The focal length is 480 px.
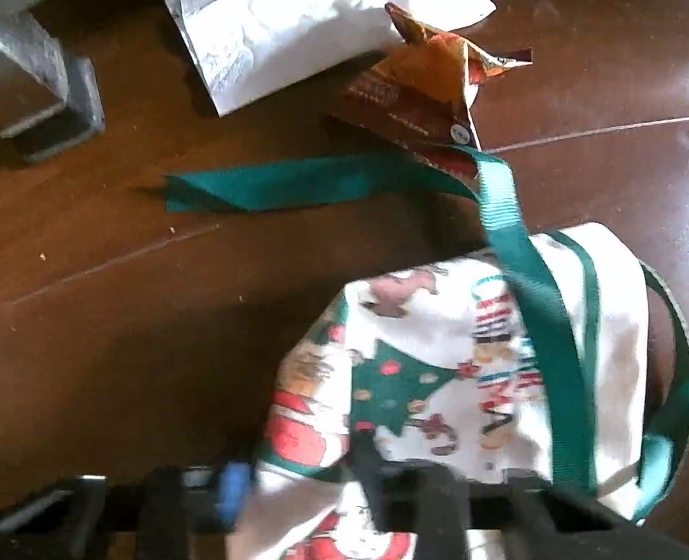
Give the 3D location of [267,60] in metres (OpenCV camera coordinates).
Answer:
(-0.026, -0.081, 0.161)

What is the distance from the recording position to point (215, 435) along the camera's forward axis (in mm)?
164

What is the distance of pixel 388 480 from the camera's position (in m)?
0.101

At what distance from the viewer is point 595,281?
142 millimetres

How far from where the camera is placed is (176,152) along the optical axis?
0.164 meters

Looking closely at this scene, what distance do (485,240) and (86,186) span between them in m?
0.153

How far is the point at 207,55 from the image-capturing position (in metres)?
0.157

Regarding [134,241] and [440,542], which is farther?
[134,241]

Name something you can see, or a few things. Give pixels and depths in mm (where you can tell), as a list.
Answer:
- leg [55, 95]
- crumpled brown snack wrapper [411, 95]: 164 mm
- white Christmas-print cloth bag [456, 376]
- white paper sheet [309, 19]: 159 mm

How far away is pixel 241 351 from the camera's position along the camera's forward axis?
0.544 feet

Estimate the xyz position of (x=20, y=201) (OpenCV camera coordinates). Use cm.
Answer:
(-12.8, -3.5, 15.8)

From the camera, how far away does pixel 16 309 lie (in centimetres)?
15.7

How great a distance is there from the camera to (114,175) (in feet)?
0.533

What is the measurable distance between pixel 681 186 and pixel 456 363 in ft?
0.500

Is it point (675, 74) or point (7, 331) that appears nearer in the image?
point (7, 331)

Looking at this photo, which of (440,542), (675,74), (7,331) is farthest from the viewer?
(675,74)

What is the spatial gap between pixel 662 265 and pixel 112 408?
239mm

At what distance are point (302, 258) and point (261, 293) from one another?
19 millimetres
